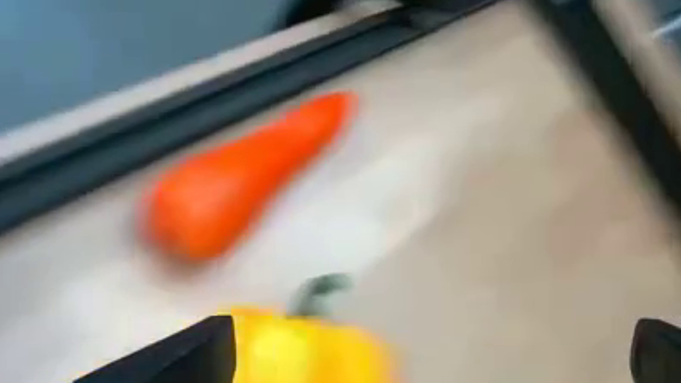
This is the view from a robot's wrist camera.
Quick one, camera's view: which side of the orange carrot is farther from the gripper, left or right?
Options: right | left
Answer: left
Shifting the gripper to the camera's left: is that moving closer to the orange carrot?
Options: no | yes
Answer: yes
